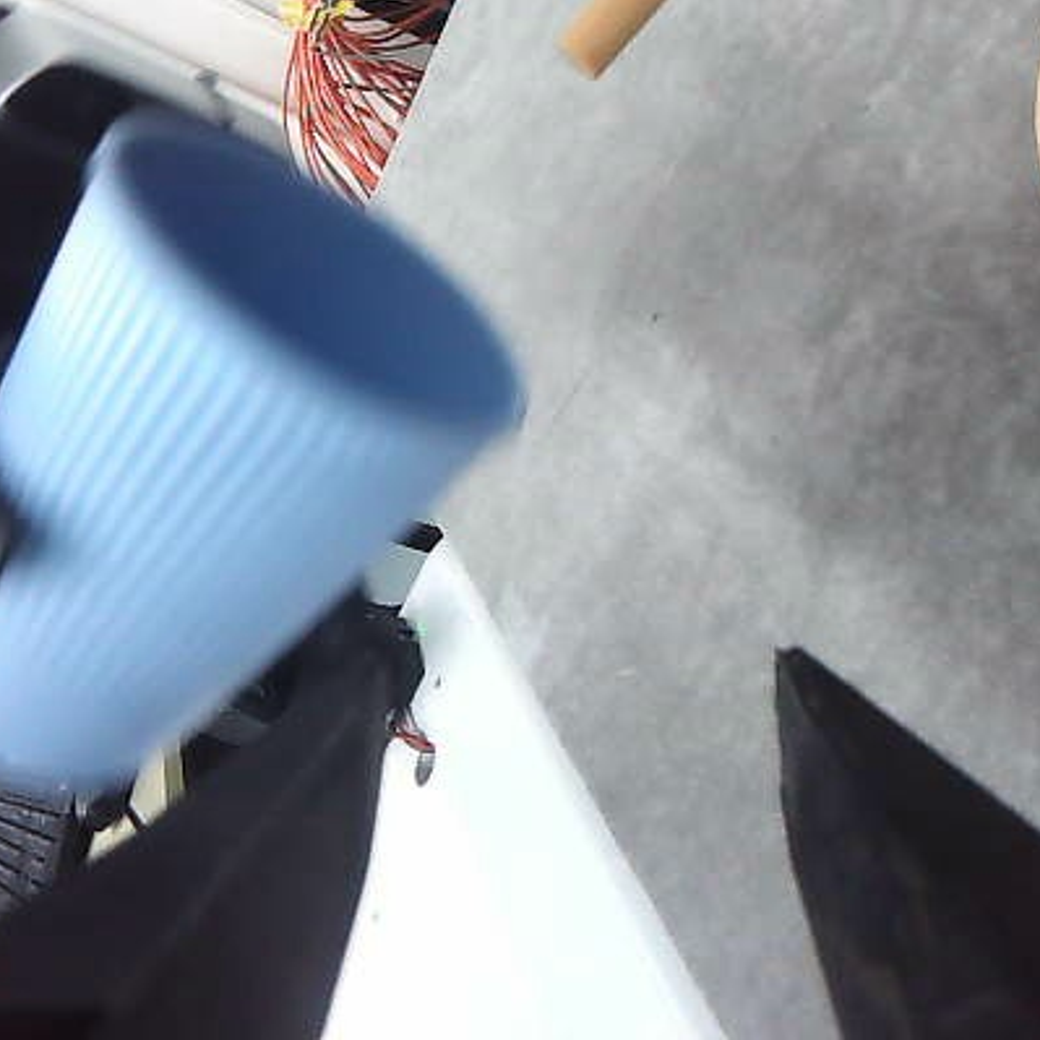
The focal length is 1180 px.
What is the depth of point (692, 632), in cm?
39.7
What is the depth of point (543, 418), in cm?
54.3
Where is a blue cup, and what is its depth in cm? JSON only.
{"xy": [248, 387], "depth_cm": 16.0}
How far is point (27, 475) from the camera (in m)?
0.178
